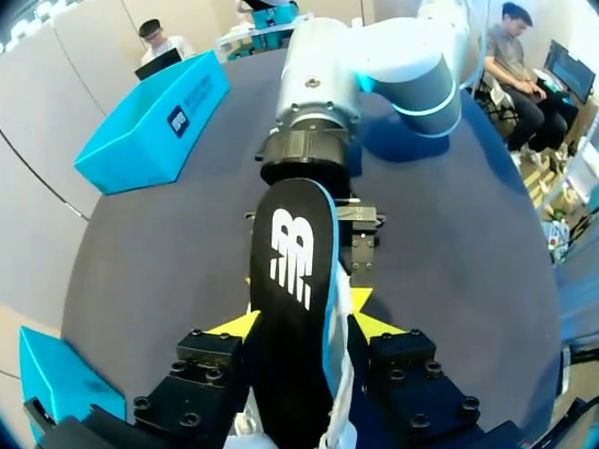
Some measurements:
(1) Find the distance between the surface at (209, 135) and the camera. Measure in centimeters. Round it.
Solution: 45 cm.
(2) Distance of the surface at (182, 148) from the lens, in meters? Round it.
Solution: 0.41 m.
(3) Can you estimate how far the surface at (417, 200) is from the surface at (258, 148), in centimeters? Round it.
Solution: 28 cm.
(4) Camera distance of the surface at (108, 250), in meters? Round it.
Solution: 0.36 m.
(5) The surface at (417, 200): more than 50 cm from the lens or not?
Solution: No.
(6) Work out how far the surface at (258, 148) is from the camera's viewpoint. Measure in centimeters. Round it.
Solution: 39 cm.
